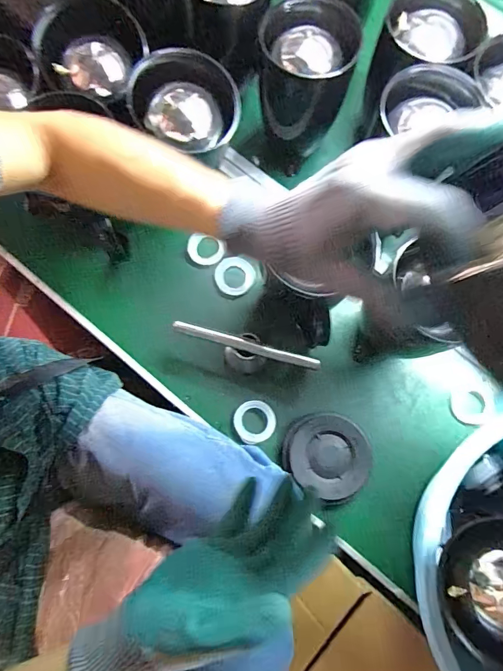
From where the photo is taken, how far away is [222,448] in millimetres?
478

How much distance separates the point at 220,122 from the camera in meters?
0.515

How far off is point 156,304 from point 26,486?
12.49 inches

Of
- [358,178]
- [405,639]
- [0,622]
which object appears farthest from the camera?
[405,639]

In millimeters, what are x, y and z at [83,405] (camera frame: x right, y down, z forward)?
(-208, 87, 495)

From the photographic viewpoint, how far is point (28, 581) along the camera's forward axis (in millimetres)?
435

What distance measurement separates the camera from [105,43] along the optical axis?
0.507 m

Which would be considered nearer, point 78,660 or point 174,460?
point 78,660

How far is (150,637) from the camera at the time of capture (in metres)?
0.248

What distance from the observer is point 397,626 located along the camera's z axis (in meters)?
0.524

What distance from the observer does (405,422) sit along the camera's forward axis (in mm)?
591

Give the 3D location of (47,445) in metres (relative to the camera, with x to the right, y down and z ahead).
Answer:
(-0.237, 0.128, 0.462)

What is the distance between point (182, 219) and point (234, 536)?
0.262 metres

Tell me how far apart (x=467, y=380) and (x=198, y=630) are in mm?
515

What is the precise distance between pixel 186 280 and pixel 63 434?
287 mm

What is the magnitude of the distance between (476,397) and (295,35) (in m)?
0.554

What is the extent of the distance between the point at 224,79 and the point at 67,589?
2.001ft

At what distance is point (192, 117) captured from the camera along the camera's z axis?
50.4cm

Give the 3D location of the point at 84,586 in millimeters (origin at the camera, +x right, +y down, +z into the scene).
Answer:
(-181, 272, 427)

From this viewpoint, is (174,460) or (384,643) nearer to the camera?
(174,460)

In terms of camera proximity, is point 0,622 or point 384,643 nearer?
point 0,622

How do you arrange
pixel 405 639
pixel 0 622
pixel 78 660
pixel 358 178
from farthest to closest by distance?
pixel 405 639 > pixel 0 622 > pixel 78 660 > pixel 358 178

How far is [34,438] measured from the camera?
45.3 cm
